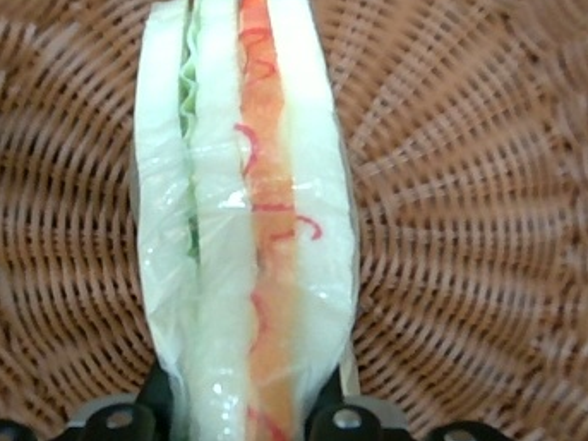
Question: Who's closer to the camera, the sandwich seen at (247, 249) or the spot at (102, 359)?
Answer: The sandwich seen at (247, 249)

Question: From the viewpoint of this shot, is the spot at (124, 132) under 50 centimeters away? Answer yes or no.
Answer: Yes

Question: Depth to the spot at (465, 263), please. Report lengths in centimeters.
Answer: 24.1 centimeters

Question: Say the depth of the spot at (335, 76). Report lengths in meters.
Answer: 0.228 meters

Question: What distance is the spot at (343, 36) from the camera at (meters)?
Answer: 0.225 meters

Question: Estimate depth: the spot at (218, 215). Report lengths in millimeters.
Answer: 145 millimeters

